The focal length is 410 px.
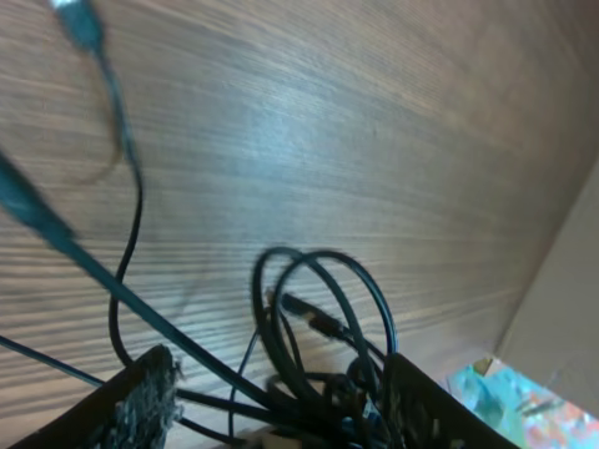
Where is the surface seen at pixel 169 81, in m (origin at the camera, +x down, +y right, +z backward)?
(-0.075, -0.068, -0.209)

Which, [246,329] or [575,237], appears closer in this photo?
[246,329]

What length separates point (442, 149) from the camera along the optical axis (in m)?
0.409

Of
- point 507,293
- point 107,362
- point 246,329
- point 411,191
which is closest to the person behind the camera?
point 107,362

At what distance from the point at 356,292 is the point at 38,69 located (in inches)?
12.99

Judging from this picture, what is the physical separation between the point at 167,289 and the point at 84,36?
0.508 feet

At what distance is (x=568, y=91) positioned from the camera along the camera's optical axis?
550 millimetres

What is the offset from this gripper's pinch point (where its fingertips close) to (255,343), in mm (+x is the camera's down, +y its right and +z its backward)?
(68, -33, -252)

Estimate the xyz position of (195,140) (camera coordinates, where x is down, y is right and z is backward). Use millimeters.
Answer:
(-49, -61, -233)

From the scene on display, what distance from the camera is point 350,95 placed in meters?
0.298

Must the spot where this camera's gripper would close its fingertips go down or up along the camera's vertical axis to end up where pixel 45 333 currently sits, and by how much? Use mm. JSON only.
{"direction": "down", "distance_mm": 28}

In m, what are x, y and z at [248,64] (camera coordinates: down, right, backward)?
(-0.094, -0.030, -0.235)

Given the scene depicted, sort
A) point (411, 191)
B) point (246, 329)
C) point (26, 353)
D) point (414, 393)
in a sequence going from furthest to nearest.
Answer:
point (411, 191), point (246, 329), point (26, 353), point (414, 393)

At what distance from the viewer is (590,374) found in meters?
0.772

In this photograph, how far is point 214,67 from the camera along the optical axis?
223 millimetres

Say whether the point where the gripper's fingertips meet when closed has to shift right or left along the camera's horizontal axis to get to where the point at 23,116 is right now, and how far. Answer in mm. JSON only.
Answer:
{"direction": "left", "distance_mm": 118}

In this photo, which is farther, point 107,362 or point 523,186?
point 523,186

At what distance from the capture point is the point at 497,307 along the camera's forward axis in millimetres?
752

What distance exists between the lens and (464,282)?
1.961 feet

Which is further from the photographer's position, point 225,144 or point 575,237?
point 575,237

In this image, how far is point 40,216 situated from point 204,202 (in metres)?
0.091

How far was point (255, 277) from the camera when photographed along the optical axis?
312 millimetres

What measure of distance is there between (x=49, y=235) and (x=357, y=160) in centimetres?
22.7

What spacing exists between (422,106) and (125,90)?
256 millimetres

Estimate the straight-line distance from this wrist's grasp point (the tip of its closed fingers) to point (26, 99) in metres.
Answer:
0.165

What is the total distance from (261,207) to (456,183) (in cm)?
26.7

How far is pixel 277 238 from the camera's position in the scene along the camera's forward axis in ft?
1.021
